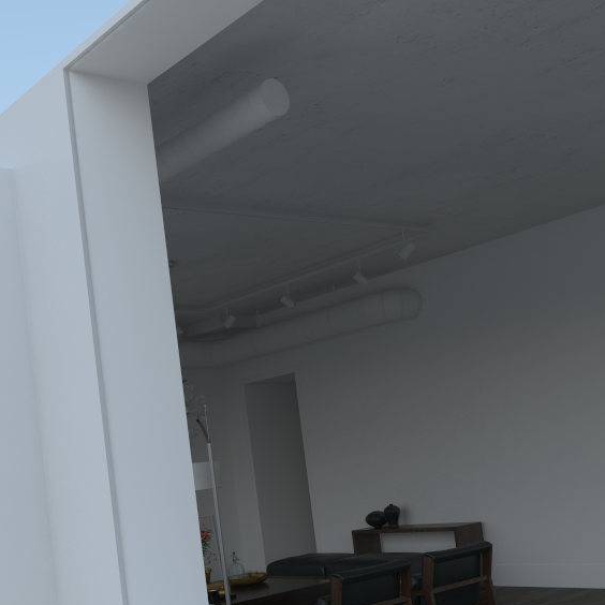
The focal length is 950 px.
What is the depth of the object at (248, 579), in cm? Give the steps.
Edges: (229, 582), (268, 575)
Actual size ≈ 34.2 cm
Size in the image = √((268 - 229)² + (582 - 575)²) = 40 px
Distance = focal length · actual size / size in the image = 950 · 34.2 / 40 = 812.3 cm
